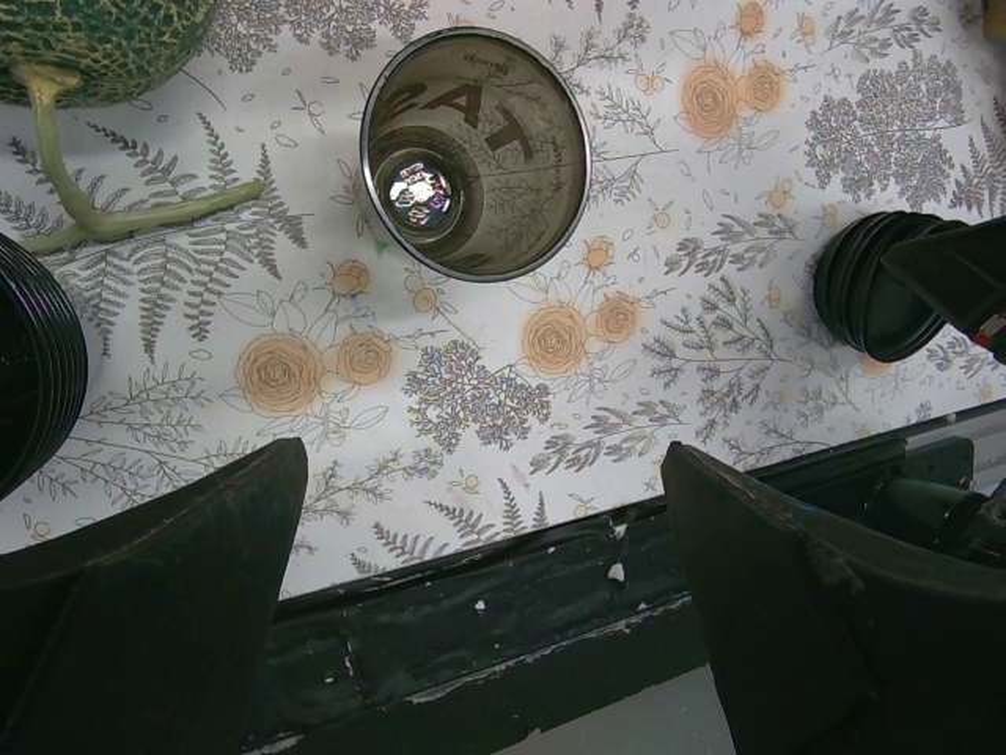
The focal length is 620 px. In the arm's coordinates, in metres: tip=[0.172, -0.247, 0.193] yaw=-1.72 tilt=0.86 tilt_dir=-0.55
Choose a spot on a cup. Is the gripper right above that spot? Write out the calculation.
Cup: at (473, 132)
Going straight down, the gripper lands at: (346, 385)
Error right in the image: about 0.055 m
Error up in the image: about 0.120 m
Image right, in the arm's axes = (cos(yaw), sin(yaw)) = (cos(-1.72), sin(-1.72)) = (-0.149, -0.989)
Image up, in the arm's axes = (-sin(yaw), cos(yaw)) = (0.989, -0.149)
Move = error right * image right + error up * image up = 0.055 * (-0.149, -0.989) + 0.120 * (0.989, -0.149) = (0.110, -0.072) m
New position = tip + move = (0.172, -0.247) + (0.110, -0.072) = (0.282, -0.319) m
Distance to move = sqrt(0.110^2 + (-0.072)^2) = 0.131 m
Lined up (within 0.02 m)? 0.131 >= 0.02, so no
